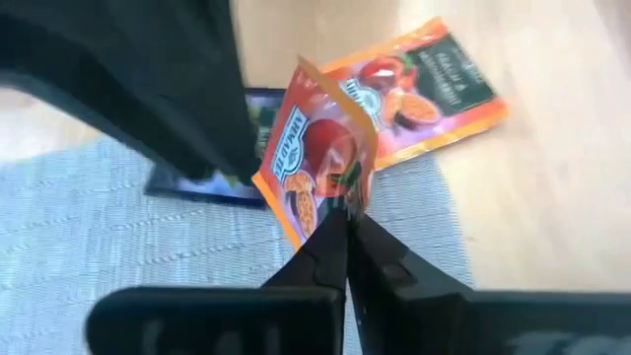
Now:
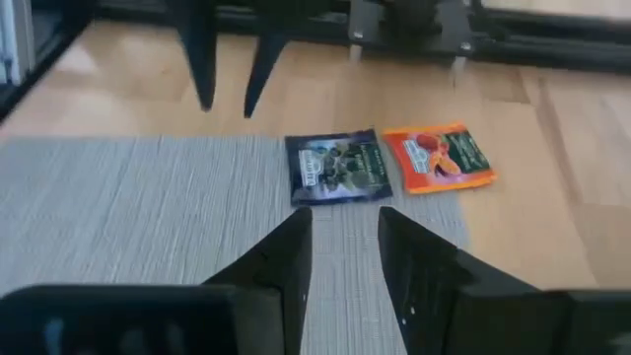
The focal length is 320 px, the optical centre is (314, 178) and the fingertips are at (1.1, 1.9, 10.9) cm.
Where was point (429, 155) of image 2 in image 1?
[383, 98]
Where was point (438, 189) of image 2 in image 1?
[398, 159]
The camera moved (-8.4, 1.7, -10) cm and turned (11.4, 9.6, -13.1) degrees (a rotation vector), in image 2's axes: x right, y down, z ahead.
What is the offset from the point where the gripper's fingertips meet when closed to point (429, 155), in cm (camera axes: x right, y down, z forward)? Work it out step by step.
Match in image 1: (383, 98)
Lens distortion: small
Without the rotation = (383, 98) rotated by (-11.4, -9.6, 13.1) degrees = (336, 175)
Shift in x = 336 − 429 = -93 px
Pixels from centre = 336 − 314 = 22 px
Depth = (focal length × move right − pixels from centre × move ahead) / shift = (320 × (-8.4) − 22 × (-10)) / (-93) = (-2688 − (-220)) / (-93) = -2468 / (-93) = 26.5 cm
Right of the camera = (x − centre x) × depth / focal length = (429 − 314) × 26.5 / 320 = 9.5 cm
Down from the camera = (y − centre y) × depth / focal length = (155 − 178) × 26.5 / 320 = -1.9 cm
From the fingertips = (right, down, depth) − fingertips = (9.5, -1.9, 26.5) − (1.1, 1.9, 10.9) = (8.4, -3.8, 15.6) cm
Is that point where the fingertips would close? no
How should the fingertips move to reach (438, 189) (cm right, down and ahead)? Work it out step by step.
Match in image 1: (398, 159)
Lens distortion: small
Without the rotation = (398, 159) rotated by (-11.4, -9.6, 13.1) degrees = (338, 235)
Shift in x = 338 − 438 = -100 px
Pixels from centre = 338 − 314 = 24 px
Depth = (focal length × move right − pixels from centre × move ahead) / shift = (320 × (-8.4) − 24 × (-10)) / (-100) = (-2688 − (-240)) / (-100) = -2448 / (-100) = 24.5 cm
Right of the camera = (x − centre x) × depth / focal length = (438 − 314) × 24.5 / 320 = 9.5 cm
Down from the camera = (y − centre y) × depth / focal length = (189 − 178) × 24.5 / 320 = 0.8 cm
From the fingertips = (right, down, depth) − fingertips = (9.5, 0.8, 24.5) − (1.1, 1.9, 10.9) = (8.4, -1.1, 13.6) cm
Is that point where the fingertips would close? no
